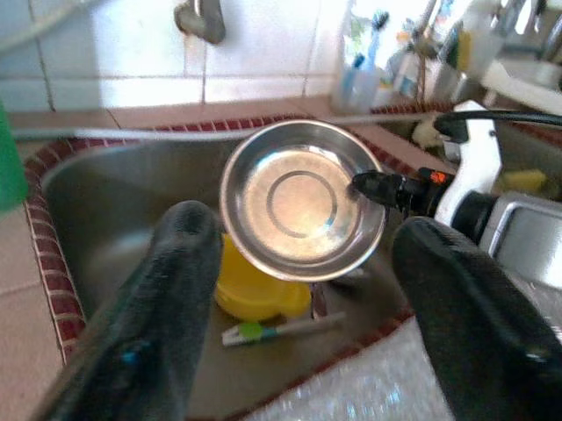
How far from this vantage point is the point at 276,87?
590 mm

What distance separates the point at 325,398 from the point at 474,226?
6.23 inches

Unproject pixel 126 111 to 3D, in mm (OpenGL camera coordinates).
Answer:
(-200, 129, -448)

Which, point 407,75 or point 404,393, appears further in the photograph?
point 407,75

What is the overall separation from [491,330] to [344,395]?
0.485ft

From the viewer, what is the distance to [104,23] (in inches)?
15.49

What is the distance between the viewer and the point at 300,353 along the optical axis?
39.7cm

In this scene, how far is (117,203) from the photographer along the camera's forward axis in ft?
1.361

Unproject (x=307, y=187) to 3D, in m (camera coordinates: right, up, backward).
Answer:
(0.025, 0.025, -0.353)

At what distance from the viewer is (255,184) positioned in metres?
0.346

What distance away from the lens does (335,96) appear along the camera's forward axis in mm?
587

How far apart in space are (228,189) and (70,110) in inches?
9.75

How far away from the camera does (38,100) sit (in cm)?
39.6

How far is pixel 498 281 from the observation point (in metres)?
0.068

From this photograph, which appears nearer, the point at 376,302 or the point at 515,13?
the point at 376,302

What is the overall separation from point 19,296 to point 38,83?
0.281 metres

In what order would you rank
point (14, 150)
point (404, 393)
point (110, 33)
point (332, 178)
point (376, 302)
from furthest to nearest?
point (376, 302) > point (110, 33) > point (332, 178) > point (14, 150) > point (404, 393)

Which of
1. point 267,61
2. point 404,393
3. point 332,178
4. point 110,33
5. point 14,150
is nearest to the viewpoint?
point 404,393

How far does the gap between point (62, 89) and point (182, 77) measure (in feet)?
0.481

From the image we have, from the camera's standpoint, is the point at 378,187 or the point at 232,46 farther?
the point at 232,46

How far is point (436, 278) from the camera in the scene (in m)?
0.080

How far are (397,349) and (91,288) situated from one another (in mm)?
324

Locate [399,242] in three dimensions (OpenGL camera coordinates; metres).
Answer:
(0.034, -0.009, -0.102)
